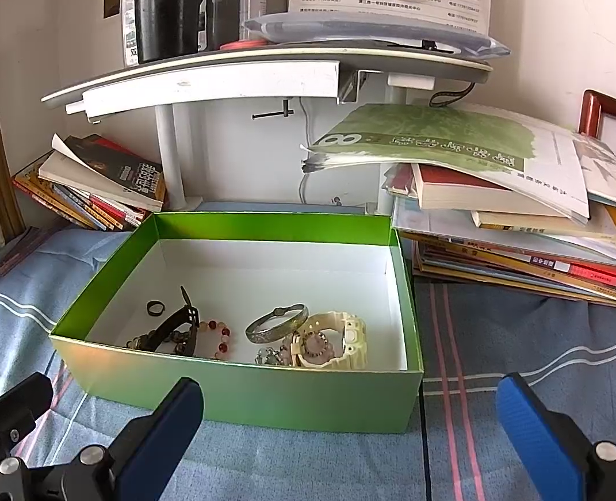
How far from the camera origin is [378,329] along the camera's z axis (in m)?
0.316

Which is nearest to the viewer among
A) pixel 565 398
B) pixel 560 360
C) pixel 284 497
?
pixel 284 497

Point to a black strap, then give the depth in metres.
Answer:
(173, 327), 0.302 metres

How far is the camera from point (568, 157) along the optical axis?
0.884ft

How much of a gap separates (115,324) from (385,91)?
422 millimetres

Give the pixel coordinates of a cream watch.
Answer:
(337, 344)

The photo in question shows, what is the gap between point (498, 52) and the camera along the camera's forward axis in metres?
0.244

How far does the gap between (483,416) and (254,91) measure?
0.303m

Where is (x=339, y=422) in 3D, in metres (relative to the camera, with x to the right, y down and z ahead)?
(0.019, 0.116, 0.219)

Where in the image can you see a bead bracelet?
(222,348)

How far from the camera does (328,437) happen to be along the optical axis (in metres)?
0.226

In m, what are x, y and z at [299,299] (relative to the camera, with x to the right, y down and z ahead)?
(-0.009, 0.049, 0.355)

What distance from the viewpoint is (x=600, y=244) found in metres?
0.272

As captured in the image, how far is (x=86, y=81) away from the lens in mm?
273

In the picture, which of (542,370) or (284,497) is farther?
(542,370)

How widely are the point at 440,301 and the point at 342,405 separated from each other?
0.180 m

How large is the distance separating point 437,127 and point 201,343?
307 mm

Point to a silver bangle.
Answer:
(276, 321)

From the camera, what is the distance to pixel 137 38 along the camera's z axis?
0.285m

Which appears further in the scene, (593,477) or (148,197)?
(148,197)

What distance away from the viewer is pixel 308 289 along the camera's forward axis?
1.211ft

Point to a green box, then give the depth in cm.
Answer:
(253, 399), 21.2 cm
